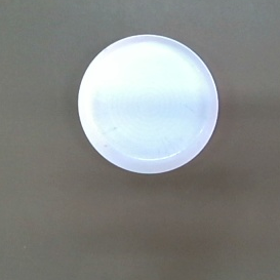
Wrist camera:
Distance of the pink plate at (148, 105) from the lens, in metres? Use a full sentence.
The z-distance from the camera to the pink plate at (148, 105) is 0.540 m.
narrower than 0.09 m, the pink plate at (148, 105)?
no
